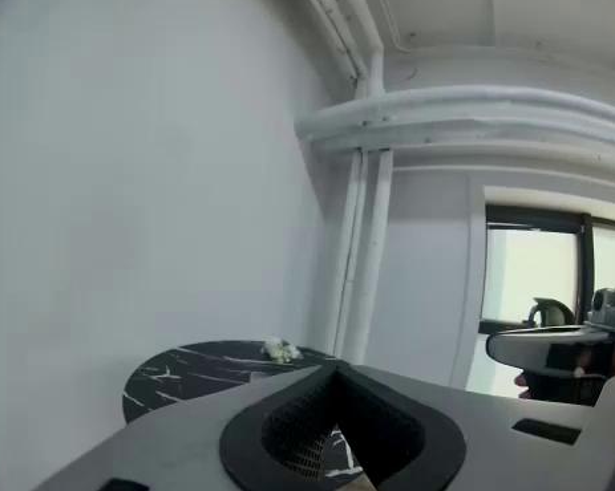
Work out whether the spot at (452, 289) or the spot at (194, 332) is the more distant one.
the spot at (452, 289)
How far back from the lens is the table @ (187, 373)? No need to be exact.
50 cm
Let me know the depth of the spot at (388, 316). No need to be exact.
110 cm
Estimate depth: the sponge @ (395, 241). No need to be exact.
not found
